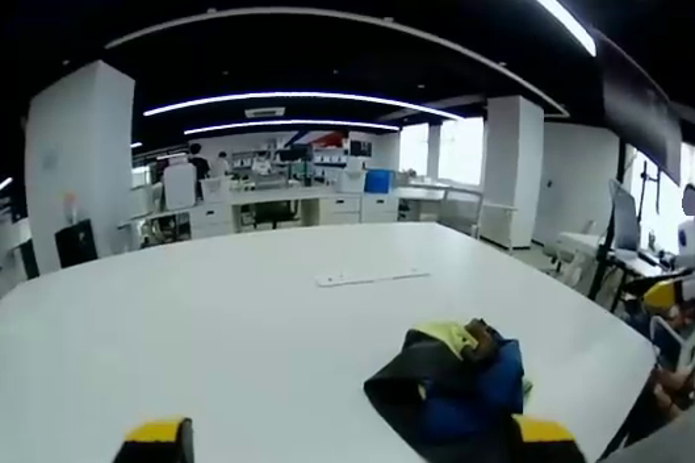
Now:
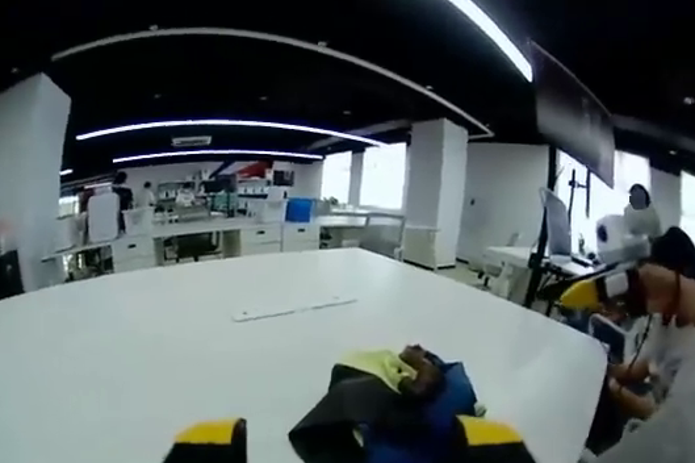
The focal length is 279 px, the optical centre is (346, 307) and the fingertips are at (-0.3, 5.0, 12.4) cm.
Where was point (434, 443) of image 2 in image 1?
[483, 406]
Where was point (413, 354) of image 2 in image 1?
[477, 327]
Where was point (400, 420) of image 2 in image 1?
[458, 382]
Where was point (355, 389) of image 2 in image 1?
[424, 352]
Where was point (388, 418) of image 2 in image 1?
[448, 380]
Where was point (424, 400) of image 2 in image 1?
[480, 367]
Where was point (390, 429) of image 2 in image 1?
[449, 389]
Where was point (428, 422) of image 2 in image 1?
[481, 387]
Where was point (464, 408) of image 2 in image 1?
[513, 381]
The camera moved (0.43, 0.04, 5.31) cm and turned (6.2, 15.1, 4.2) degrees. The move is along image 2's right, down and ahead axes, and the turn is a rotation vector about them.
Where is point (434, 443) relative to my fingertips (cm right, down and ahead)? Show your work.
In image 1: (483, 406)
Lens distortion: too large to triangulate
Depth by eye ~ 24.2 cm
Right of the camera ~ 8.7 cm
Down from the camera ~ 13.5 cm
Offset = (right, down, depth) - fingertips = (8.7, 13.5, 24.2) - (-0.3, 5.0, 12.4) = (9.0, 8.5, 11.8) cm
If I closed now, would that point be between the fingertips? no
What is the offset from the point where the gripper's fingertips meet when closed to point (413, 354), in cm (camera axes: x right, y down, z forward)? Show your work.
In image 1: (477, 327)
Lens distortion: too large to triangulate
Depth by eye ~ 33.9 cm
Right of the camera ~ 8.4 cm
Down from the camera ~ 5.9 cm
Offset = (right, down, depth) - fingertips = (8.4, 5.9, 33.9) - (-0.3, 5.0, 12.4) = (8.7, 0.9, 21.5) cm
If I closed now, would that point be between the fingertips? no
